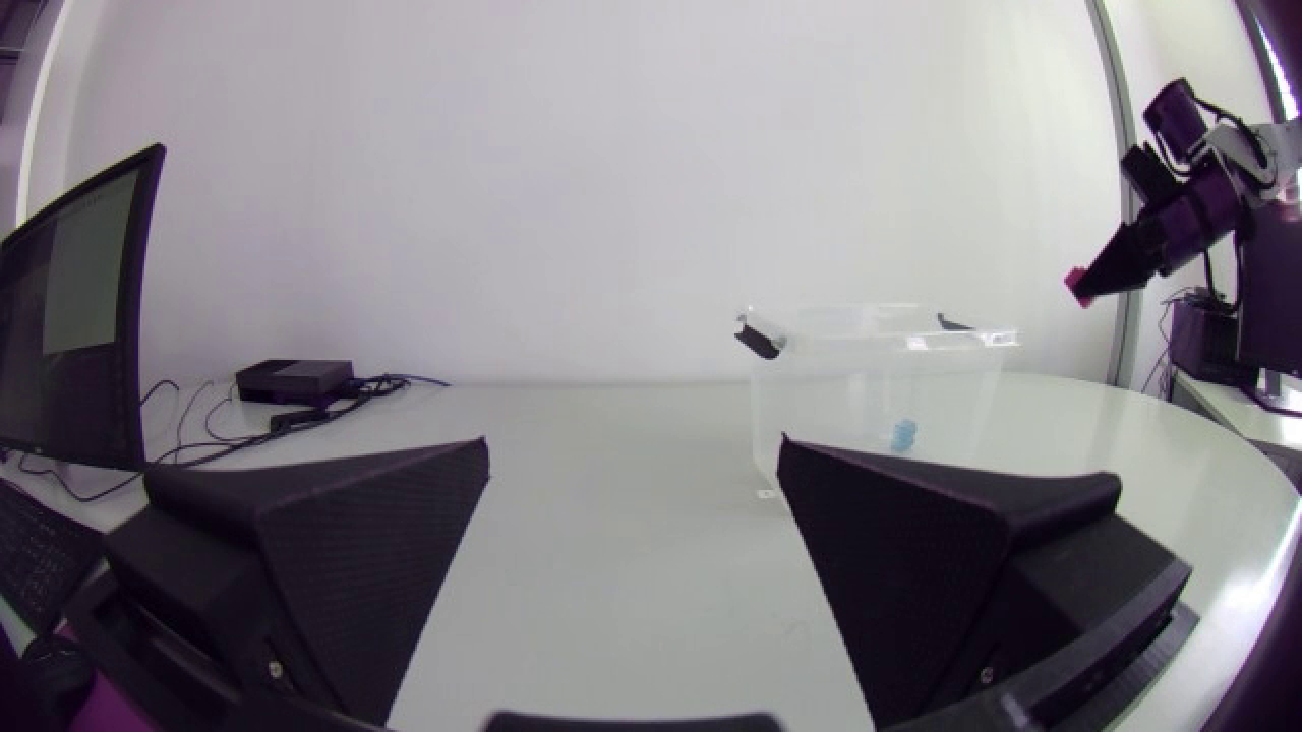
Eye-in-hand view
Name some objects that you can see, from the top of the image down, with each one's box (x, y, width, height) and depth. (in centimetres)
- clear plastic bin: [738, 305, 281, 181], 36.5 cm
- small blue object: [889, 419, 29, 34], 37.9 cm

